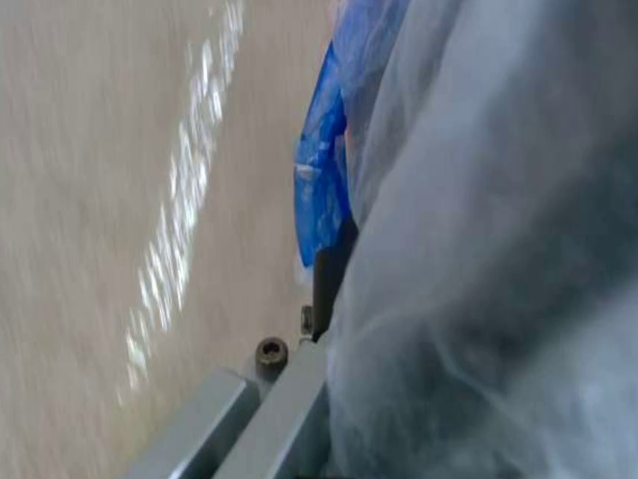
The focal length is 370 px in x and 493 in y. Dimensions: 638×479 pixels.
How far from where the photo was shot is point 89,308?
0.36 meters

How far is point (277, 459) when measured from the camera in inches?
2.88

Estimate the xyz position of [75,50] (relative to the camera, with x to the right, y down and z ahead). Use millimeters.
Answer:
(-231, -135, 348)

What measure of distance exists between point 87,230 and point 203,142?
0.13m

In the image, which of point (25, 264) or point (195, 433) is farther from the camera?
point (25, 264)

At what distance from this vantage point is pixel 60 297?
36.0cm

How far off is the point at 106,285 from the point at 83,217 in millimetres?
54

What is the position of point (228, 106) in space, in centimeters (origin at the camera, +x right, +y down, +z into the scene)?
(-9.2, -10.2, 37.4)

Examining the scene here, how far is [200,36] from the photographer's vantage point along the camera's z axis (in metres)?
0.36

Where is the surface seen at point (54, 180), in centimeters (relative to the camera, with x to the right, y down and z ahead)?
(-25.3, -4.3, 35.2)

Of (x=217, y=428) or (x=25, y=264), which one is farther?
(x=25, y=264)

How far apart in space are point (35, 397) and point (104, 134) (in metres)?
0.20

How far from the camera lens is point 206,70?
0.37 meters

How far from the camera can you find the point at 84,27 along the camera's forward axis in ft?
1.14

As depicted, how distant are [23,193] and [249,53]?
23.7 centimetres

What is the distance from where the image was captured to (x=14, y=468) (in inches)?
14.24

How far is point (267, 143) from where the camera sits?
0.38m

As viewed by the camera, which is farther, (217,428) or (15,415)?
(15,415)

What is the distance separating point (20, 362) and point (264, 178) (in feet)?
0.89

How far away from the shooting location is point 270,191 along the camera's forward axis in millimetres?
387

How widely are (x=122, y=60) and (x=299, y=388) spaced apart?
36.1 centimetres
